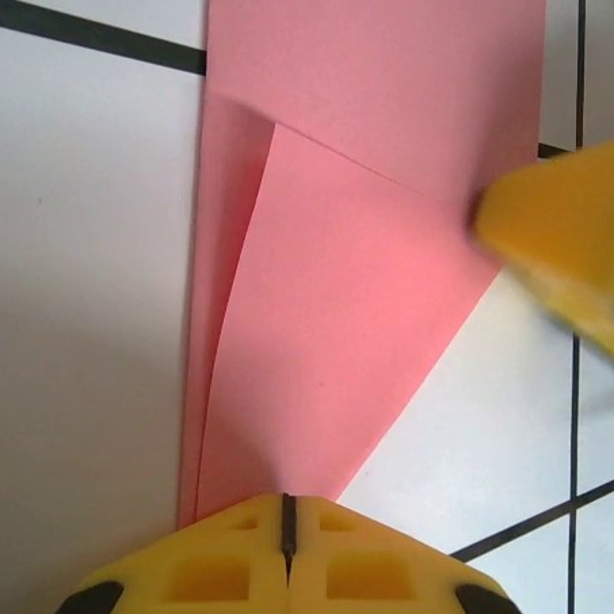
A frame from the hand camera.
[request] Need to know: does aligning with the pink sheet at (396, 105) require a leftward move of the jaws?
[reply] Nope.
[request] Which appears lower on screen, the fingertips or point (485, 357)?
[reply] The fingertips.
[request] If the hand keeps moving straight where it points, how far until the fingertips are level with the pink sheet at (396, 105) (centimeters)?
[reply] 4.9cm.
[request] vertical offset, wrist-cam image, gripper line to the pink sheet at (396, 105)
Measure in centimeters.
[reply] 6.5cm up.
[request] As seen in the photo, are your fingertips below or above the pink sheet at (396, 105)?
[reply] Below.
